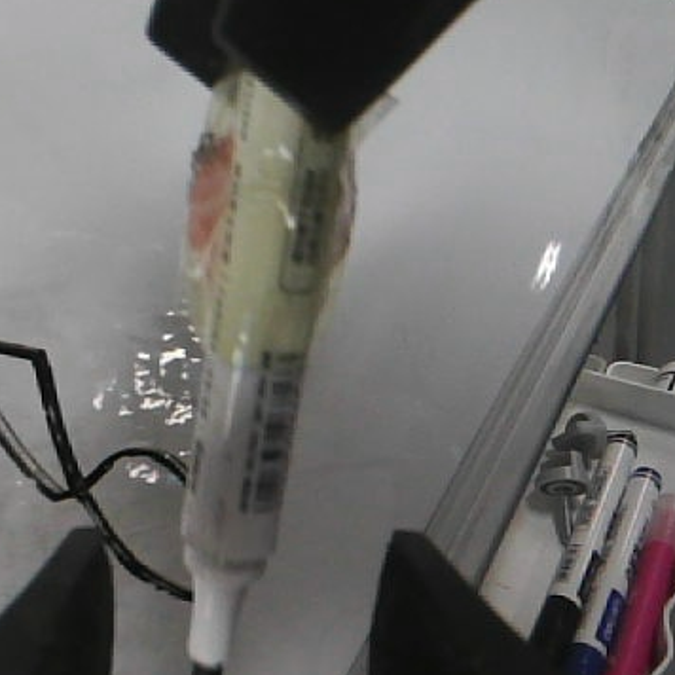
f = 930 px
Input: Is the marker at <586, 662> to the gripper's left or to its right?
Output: right
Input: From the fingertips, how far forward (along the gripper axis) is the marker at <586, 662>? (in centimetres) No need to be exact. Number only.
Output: 23
